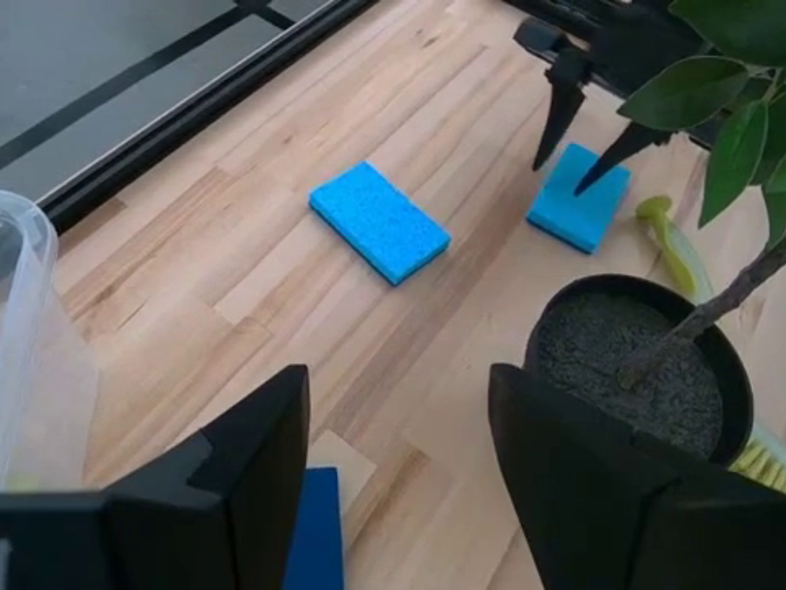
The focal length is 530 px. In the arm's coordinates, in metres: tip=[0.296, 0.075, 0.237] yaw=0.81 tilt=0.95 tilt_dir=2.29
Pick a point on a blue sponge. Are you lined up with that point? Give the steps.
Blue sponge: pixel (367, 210)
Where the gripper would land if lowered vertically: (322, 562)
Gap right in the image ≈ 0.027 m
Gap up in the image ≈ 0.253 m
Image right, in the arm's axes = (cos(yaw), sin(yaw)) = (cos(0.81), sin(0.81)) = (0.689, 0.724)
Image up, in the arm's axes = (-sin(yaw), cos(yaw)) = (-0.724, 0.689)
Move = gap right × image right + gap up × image up = 0.027 × (0.689, 0.724) + 0.253 × (-0.724, 0.689) = (-0.165, 0.194) m
New position = tip + move = (0.296, 0.075) + (-0.165, 0.194) = (0.131, 0.269) m
Distance to move = √((-0.165)² + 0.194²) = 0.255 m
Lined up (within 0.02 m)? 0.255 ≥ 0.02, so no
